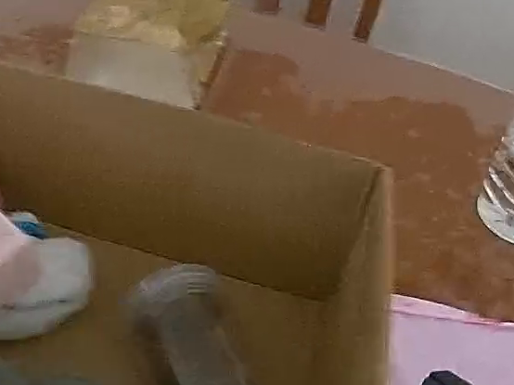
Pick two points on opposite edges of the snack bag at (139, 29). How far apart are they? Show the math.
Actual span ≈ 11.2 cm
Edges: (80, 14), (220, 50)
Apparent span = √((220 − 80)² + (50 − 14)²) = 145 px
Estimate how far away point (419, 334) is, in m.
0.387
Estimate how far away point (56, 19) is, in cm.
58.1
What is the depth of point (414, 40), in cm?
114.2
